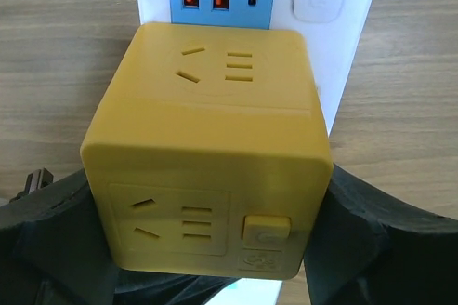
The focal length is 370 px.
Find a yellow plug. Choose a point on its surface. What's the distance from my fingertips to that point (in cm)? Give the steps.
Where the fingertips would meet: pixel (213, 148), depth ≈ 14.9 cm
Yellow plug: pixel (204, 152), depth ≈ 8.5 cm
Ahead = object depth − fingertip depth = 8.5 − 14.9 = -6.4 cm
Right of the fingertips ≈ 0.0 cm
Down from the fingertips ≈ -0.7 cm
Distance = √(ahead² + right² + down²) = √((-6.4)² + 0.0² + (-0.7)²) = 6.4 cm
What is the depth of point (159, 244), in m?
0.11
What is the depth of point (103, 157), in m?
0.09
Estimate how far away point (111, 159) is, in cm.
8.8
